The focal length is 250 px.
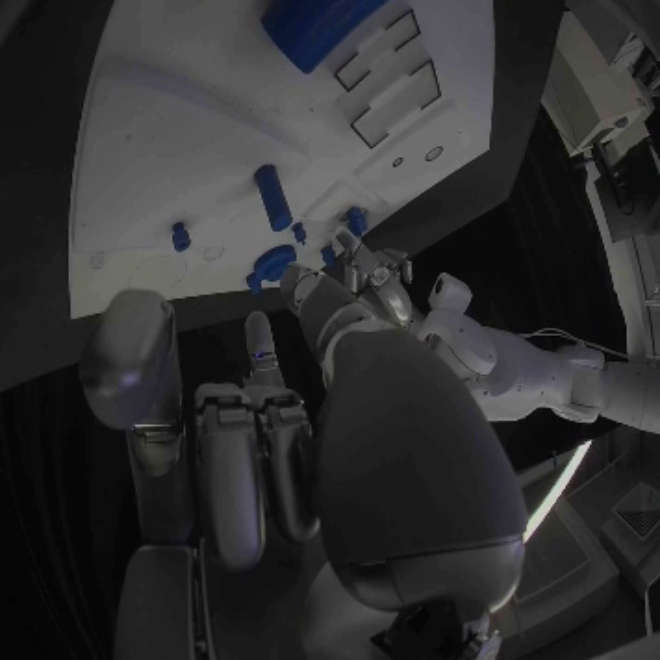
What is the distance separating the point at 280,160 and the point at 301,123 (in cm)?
2.7

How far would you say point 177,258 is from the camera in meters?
0.216

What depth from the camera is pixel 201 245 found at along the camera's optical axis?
8.31 inches

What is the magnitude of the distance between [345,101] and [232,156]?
0.082m

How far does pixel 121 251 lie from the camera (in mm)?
159

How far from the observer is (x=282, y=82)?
0.125 m

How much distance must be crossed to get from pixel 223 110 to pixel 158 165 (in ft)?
0.147

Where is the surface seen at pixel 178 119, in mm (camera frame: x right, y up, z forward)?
(-78, 90, 100)

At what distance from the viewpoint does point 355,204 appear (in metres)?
0.298

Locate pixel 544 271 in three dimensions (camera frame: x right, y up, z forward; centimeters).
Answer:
(115.9, 28.4, 105.4)

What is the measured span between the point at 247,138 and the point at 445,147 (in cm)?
23.1

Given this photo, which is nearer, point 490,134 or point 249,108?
point 249,108

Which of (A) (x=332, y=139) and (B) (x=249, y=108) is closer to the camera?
(B) (x=249, y=108)

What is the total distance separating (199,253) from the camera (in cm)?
23.1

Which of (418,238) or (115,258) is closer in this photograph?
(115,258)

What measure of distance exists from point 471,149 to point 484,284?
3.778ft

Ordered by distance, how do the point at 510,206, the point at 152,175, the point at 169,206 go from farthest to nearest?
1. the point at 510,206
2. the point at 169,206
3. the point at 152,175

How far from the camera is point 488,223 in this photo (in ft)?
3.981

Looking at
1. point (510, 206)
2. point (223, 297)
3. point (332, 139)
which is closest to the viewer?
point (332, 139)

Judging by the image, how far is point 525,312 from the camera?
1122 mm

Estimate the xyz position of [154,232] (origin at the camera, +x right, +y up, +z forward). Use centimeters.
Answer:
(-13.0, 6.1, 15.5)

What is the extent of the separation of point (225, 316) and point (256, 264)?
0.552 ft

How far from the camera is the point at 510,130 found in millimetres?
260
